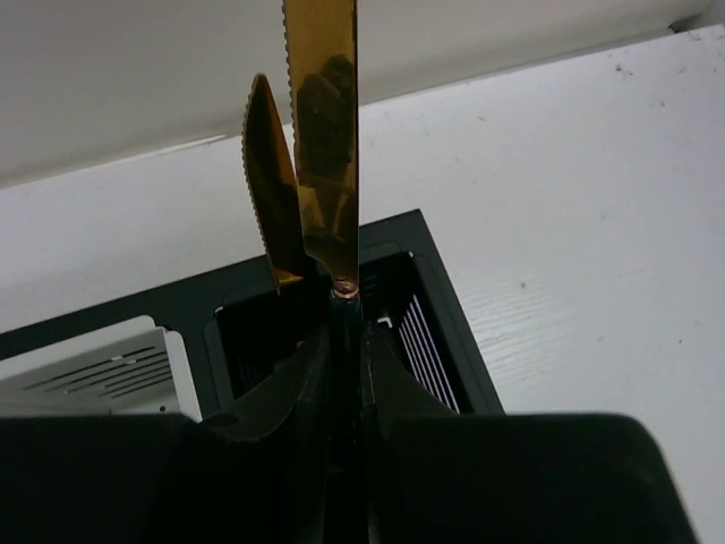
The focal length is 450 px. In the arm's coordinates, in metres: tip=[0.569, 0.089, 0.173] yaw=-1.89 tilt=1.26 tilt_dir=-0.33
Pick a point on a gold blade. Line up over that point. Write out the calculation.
Gold blade: pixel (321, 28)
Spot straight below the gripper: (348, 333)
Error right in the picture ~ -0.004 m
Error up in the picture ~ 0.042 m
Picture right, in the arm's axes = (cos(yaw), sin(yaw)) = (cos(-1.89), sin(-1.89)) = (-0.314, -0.949)
Picture up, in the arm's axes = (-sin(yaw), cos(yaw)) = (0.949, -0.314)
Move = error right * picture right + error up * picture up = -0.004 * (-0.314, -0.949) + 0.042 * (0.949, -0.314) = (0.041, -0.009) m
Goal = tip + move = (0.569, 0.089) + (0.041, -0.009) = (0.610, 0.080) m
Length of the move = sqrt(0.041**2 + (-0.009)**2) = 0.042 m
Lined up before moving (within 0.02 m)? 0.042 >= 0.02, so no
